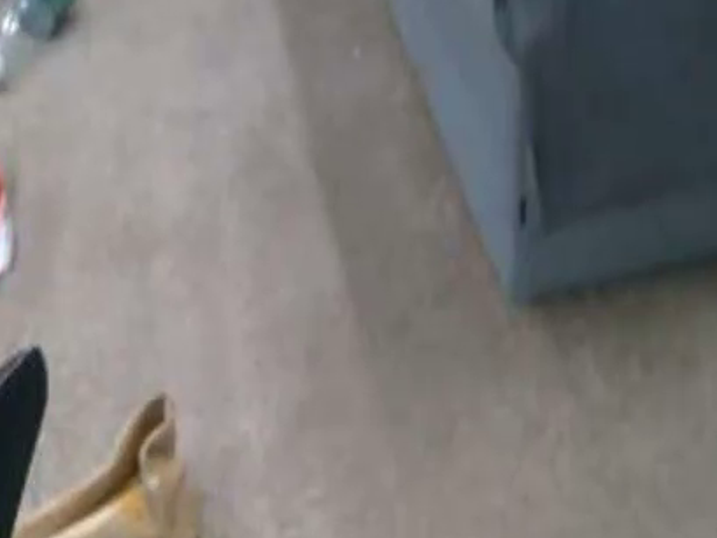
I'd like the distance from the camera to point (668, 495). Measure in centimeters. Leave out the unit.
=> 56.8
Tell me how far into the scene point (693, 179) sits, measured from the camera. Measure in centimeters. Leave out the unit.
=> 56.2
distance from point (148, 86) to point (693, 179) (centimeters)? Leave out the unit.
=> 55.8
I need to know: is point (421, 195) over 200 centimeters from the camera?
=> no
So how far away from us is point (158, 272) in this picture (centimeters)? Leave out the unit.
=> 72.4
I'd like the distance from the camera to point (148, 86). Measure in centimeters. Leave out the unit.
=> 89.3
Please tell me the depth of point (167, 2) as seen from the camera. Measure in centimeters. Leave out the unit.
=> 99.7
